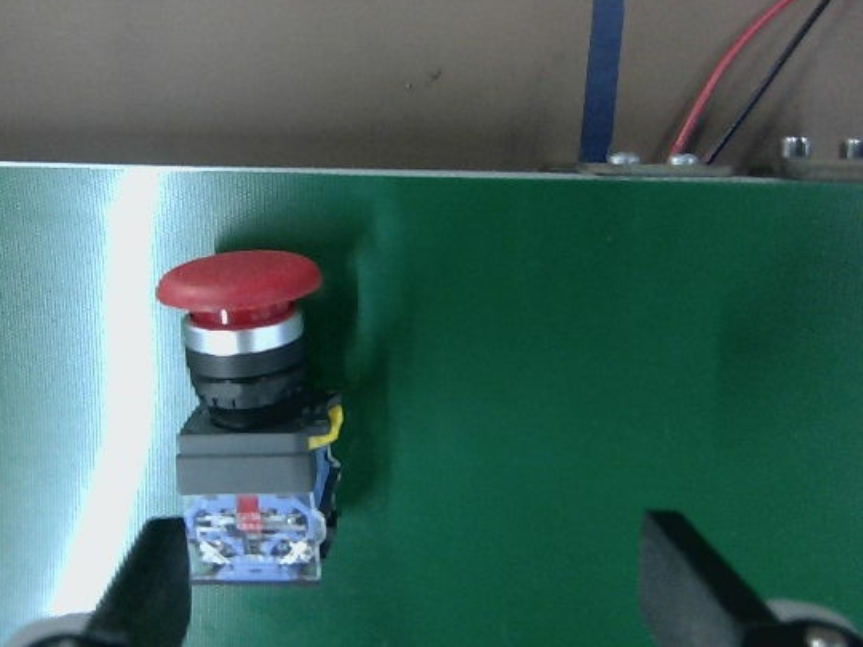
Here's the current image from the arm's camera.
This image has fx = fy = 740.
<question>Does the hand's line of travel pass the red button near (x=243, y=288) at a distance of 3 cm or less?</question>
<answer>Nope</answer>
